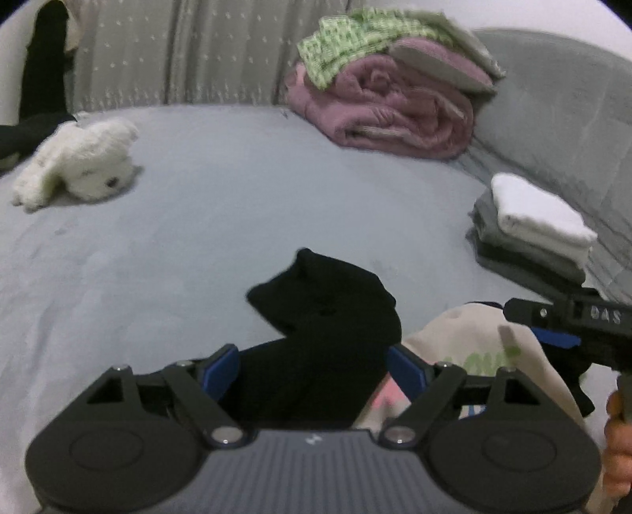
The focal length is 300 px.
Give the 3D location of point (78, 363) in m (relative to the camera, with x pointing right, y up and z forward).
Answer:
(-0.172, -0.062, 0.158)

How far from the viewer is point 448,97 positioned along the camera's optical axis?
2.331 feet

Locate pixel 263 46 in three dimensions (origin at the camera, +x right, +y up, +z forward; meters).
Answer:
(-0.353, 1.624, 1.577)

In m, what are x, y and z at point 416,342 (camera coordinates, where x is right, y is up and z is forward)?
(0.075, -0.047, 0.204)

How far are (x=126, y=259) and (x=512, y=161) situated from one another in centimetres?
92.0

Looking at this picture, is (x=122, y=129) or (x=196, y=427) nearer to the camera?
(x=196, y=427)

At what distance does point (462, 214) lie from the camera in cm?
51.2

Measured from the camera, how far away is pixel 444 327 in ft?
0.661

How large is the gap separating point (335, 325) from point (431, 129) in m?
0.815

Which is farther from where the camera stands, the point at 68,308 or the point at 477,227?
the point at 477,227

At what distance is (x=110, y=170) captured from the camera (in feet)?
1.085

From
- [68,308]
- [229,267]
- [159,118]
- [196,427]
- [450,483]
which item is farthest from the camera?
[159,118]

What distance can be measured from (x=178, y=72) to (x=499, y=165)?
1985 mm

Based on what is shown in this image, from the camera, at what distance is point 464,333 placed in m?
0.196

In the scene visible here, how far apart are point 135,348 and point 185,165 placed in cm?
38.3

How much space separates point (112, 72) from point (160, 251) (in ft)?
7.053

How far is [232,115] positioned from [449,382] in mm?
1041

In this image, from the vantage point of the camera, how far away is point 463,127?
77.2cm

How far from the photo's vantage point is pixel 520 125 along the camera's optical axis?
627 millimetres

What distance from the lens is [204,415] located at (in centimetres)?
6.4

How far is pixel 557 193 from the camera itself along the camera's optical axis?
1.769ft

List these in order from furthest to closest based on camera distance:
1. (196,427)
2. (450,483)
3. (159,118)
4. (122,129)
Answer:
(159,118) > (122,129) > (196,427) > (450,483)

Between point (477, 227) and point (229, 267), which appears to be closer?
point (229, 267)
